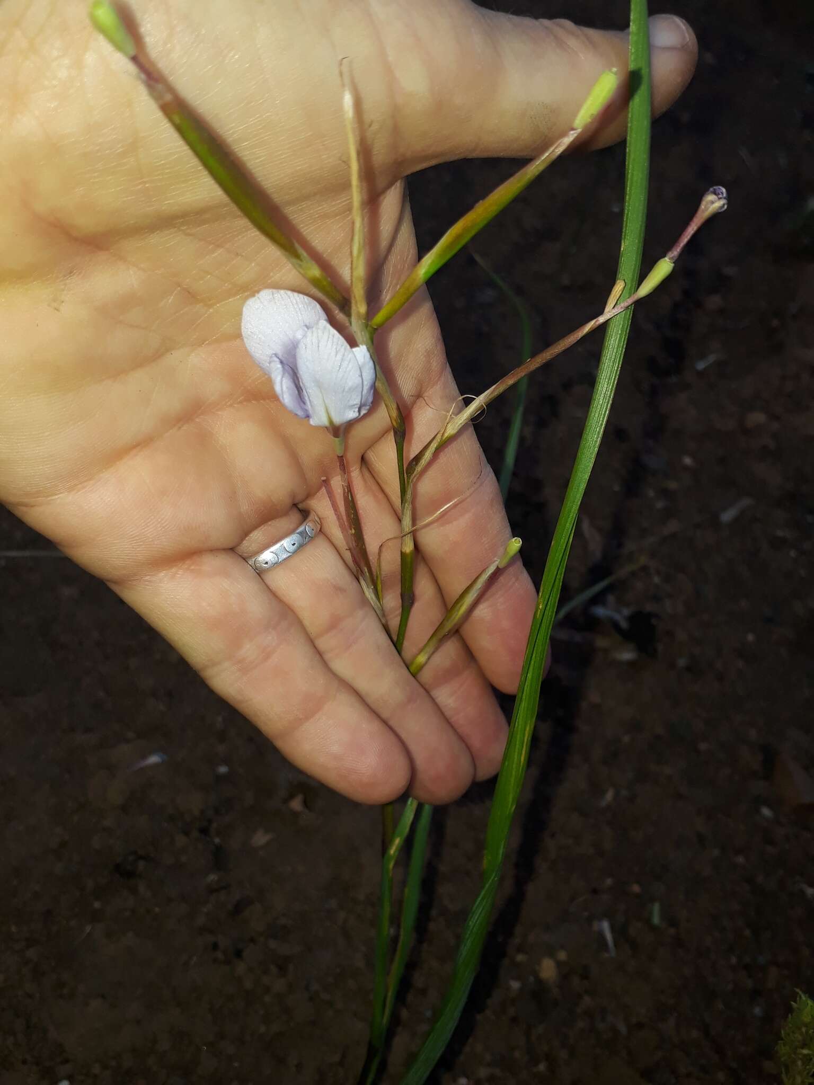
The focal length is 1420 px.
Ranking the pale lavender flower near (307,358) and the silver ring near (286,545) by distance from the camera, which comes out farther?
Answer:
The silver ring.
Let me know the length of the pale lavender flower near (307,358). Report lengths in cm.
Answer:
Roughly 3.5 centimeters.
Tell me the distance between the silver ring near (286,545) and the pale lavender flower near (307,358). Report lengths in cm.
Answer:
Roughly 9.5 centimeters.
